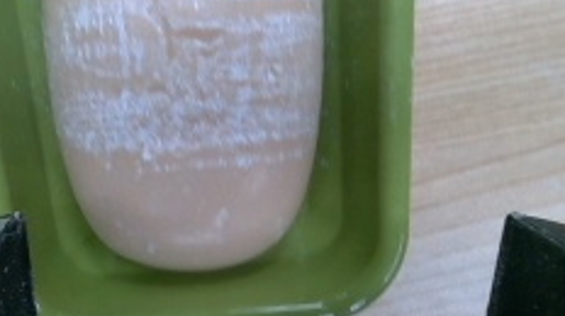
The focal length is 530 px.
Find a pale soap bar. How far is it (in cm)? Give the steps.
Location: (183, 96)
Opposite edges: (52, 105), (320, 105)
Size in pixels = 320 − 52 = 268 px
True size ≈ 5.6 cm
Depth = focal length × true size / size in pixels = 530 × 5.6 / 268 = 11.1 cm
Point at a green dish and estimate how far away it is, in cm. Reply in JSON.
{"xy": [373, 159], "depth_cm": 11.6}
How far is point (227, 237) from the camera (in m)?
0.12
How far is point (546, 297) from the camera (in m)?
0.08
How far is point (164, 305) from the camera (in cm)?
12.4
